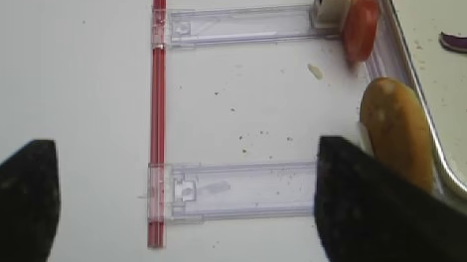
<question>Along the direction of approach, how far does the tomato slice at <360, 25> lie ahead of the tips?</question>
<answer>8.8 inches</answer>
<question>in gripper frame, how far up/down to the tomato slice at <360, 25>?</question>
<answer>down by 1.3 inches</answer>
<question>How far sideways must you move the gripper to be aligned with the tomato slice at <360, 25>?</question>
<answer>right by 4.9 inches</answer>
